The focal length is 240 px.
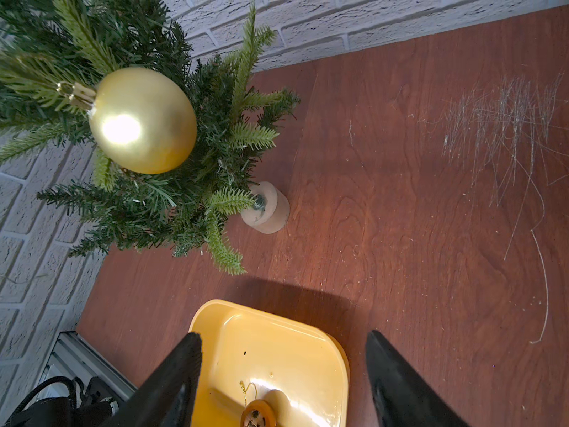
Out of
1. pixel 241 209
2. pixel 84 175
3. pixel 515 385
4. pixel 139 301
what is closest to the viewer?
pixel 241 209

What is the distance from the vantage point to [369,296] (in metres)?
0.33

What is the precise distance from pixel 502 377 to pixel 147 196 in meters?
0.39

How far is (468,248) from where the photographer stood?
295mm

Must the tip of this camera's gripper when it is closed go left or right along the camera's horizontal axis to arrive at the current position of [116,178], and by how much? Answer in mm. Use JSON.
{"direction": "left", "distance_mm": 112}

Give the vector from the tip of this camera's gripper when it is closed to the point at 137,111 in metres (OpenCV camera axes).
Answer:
(-0.078, -0.099, 0.030)

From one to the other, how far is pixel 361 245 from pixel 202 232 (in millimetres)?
228

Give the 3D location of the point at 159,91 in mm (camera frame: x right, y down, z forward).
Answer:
(-69, -63, 131)

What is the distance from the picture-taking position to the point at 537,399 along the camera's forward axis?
0.24m

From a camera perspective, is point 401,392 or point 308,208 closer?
point 401,392

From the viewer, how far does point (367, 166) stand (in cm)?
38.7

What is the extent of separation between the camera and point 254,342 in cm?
38.7

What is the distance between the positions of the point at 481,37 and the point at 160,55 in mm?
458

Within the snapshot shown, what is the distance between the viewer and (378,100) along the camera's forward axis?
1.360ft

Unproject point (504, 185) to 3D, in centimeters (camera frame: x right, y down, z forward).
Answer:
(27.3, -3.3, 29.6)

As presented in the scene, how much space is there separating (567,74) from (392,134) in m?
0.21

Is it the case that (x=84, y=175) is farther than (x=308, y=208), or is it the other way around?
(x=84, y=175)

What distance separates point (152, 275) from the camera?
550mm

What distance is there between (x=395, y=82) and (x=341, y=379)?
439mm

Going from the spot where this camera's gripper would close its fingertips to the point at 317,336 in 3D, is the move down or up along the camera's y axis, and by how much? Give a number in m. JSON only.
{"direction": "down", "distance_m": 0.112}

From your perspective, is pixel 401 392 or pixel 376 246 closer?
pixel 401 392

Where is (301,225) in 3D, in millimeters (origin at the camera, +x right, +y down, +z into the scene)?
(29, 19, 411)

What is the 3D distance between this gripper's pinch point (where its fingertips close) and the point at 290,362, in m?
0.30

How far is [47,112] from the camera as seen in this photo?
0.16 m

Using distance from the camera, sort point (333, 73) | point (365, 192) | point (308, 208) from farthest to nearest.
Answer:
point (333, 73) > point (308, 208) > point (365, 192)

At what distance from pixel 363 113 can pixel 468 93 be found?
0.15m

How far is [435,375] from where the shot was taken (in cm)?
27.7
